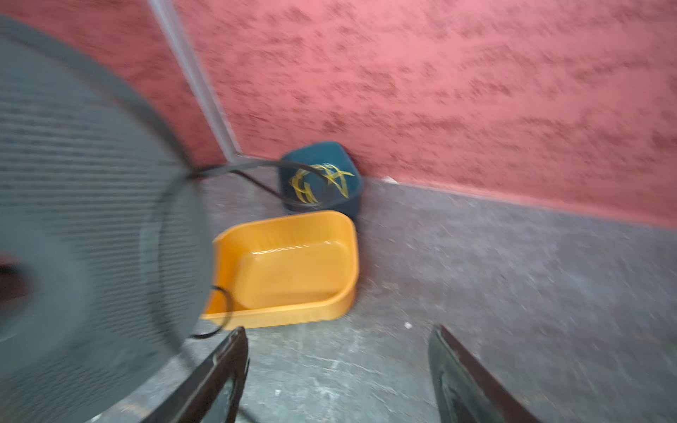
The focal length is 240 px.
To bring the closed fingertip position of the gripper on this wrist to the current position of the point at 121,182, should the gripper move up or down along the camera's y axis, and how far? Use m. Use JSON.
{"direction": "up", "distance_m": 0.060}

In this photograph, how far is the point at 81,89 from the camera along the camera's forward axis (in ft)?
0.29

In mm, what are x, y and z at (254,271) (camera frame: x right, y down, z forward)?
(-144, 111, 428)

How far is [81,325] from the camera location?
0.12 metres

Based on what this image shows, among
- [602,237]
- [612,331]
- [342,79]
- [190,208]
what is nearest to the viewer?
[190,208]

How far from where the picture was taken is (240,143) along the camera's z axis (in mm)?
812

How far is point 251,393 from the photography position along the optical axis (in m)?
0.30

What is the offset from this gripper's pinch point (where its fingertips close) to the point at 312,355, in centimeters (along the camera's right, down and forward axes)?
(-2.7, 13.5, 22.0)

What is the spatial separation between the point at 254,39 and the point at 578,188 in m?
0.69

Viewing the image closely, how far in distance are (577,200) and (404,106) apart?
33.6cm

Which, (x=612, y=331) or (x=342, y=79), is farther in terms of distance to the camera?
(x=342, y=79)

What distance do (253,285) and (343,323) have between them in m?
0.17

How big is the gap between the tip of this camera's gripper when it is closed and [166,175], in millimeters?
101

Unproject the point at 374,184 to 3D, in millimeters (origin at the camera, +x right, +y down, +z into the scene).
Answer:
(93, -46, 554)

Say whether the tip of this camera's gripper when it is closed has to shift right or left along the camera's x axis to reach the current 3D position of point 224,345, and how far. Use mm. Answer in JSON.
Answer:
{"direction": "left", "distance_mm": 38}

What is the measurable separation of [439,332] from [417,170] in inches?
19.12

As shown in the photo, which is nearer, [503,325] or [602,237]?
[503,325]

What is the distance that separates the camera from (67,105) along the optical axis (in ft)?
0.28

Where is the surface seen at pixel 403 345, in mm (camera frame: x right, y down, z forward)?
(88, 167, 304)

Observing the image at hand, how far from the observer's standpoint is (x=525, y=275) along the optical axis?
33.9cm

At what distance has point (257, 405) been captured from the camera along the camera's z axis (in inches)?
11.25

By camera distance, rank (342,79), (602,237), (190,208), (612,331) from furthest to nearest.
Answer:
1. (342,79)
2. (602,237)
3. (612,331)
4. (190,208)

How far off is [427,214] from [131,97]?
1.464 ft

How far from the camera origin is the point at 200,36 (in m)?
0.61

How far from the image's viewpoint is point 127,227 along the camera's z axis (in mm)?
110

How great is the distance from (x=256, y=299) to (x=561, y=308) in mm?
425

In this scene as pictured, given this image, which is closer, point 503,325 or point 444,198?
point 503,325
